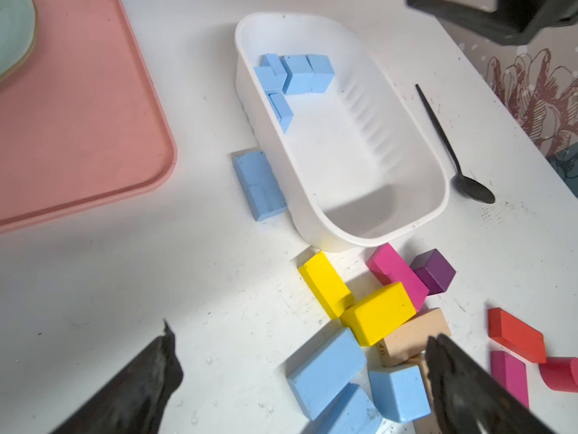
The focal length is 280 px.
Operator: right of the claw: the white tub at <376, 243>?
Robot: Yep.
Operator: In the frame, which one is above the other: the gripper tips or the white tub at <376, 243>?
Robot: In the frame, the white tub at <376, 243> is above the gripper tips.
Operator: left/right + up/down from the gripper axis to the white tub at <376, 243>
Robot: You'd move 5.9 cm to the right and 4.3 cm down.
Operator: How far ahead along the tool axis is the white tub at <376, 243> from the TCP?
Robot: Close to 11.1 cm.
